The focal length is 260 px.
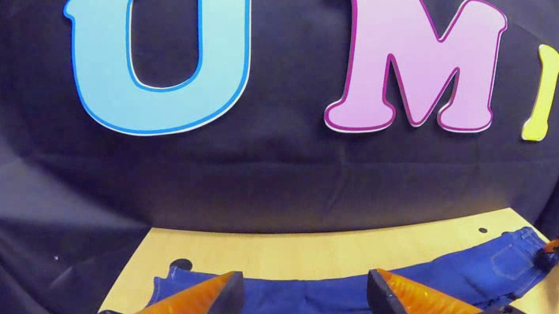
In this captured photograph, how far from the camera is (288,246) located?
0.591m

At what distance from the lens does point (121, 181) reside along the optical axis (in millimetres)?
480

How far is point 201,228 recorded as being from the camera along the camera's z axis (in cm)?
61.0

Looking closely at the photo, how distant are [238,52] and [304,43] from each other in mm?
96

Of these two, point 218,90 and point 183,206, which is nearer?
point 218,90

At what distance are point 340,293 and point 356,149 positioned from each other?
33.1cm

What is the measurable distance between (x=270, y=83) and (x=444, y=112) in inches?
12.19

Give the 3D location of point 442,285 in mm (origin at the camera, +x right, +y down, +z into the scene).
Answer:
(331, 304, 376)

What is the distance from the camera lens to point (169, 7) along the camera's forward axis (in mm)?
289

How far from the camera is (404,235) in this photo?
0.583 meters

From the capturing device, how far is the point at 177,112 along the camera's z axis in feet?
1.226

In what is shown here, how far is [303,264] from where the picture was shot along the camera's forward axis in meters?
0.535

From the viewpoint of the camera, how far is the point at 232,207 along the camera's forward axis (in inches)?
21.14

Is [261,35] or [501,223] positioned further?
[501,223]

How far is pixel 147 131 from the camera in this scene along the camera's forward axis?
0.388 m

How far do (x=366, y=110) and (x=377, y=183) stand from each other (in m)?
0.186

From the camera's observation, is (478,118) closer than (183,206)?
Yes

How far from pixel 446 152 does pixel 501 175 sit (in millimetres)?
233

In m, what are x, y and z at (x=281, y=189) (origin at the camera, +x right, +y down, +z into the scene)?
(0.003, 0.073, 0.496)

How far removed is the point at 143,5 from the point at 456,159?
663 millimetres

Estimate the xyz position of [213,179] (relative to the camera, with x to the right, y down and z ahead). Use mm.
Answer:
(-129, 48, 476)
